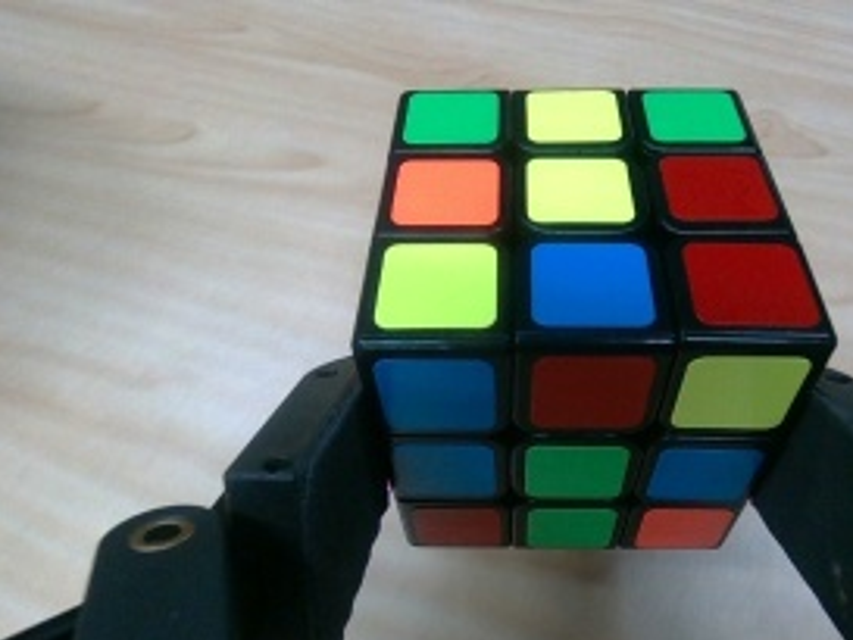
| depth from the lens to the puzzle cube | 73 mm |
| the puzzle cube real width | 50 mm |
